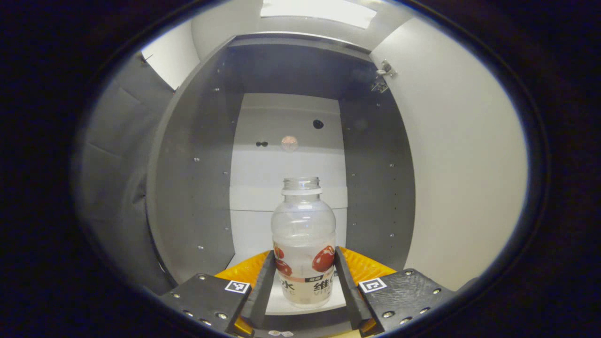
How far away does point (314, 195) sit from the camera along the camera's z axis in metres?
0.119

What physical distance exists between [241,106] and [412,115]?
52.3 cm

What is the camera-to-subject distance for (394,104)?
9.22 inches

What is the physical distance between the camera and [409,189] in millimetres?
211

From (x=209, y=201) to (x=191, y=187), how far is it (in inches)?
3.24

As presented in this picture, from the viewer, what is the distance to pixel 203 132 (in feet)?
0.741

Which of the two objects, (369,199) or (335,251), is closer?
(335,251)

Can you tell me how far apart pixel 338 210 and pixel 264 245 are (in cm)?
26.7

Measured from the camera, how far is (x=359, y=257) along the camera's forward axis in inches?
3.87

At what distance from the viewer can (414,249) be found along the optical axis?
160 millimetres

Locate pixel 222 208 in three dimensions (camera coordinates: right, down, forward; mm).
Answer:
(-201, 112, 338)

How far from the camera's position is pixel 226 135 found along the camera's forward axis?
1.198 feet

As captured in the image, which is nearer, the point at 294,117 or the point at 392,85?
the point at 392,85

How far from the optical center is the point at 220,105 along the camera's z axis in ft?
0.935

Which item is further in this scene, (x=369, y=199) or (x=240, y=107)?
(x=240, y=107)

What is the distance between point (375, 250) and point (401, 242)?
0.102 m

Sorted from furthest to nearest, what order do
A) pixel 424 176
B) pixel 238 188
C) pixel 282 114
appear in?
pixel 282 114 → pixel 238 188 → pixel 424 176

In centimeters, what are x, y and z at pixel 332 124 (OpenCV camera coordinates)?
(12.0, -19.6, 52.8)

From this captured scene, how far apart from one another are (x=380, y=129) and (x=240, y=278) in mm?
372

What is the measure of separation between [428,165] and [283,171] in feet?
1.246

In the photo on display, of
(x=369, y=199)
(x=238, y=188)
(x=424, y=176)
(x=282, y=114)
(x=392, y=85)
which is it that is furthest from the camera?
(x=282, y=114)

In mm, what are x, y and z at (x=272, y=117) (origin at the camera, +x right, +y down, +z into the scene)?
(-100, -213, 492)

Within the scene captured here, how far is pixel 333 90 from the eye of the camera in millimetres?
478
